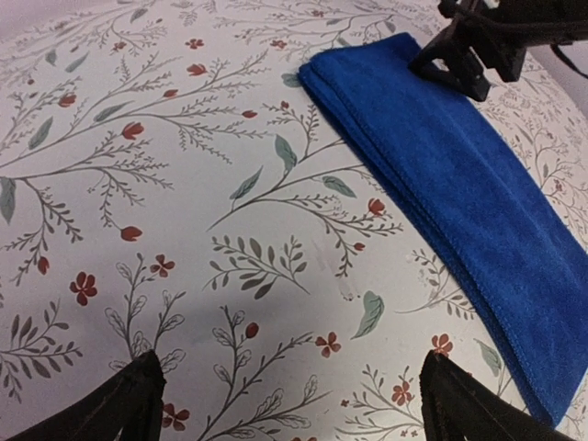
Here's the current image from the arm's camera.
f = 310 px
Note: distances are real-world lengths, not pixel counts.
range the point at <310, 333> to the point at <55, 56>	315 mm
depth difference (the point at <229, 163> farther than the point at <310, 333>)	36 mm
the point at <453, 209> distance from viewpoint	187 mm
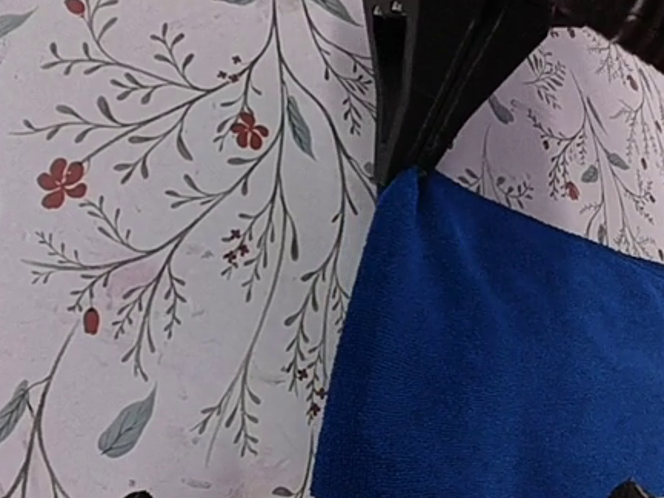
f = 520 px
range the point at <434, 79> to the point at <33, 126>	138 mm
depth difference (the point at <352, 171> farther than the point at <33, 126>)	52 mm
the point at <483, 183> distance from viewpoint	246 mm
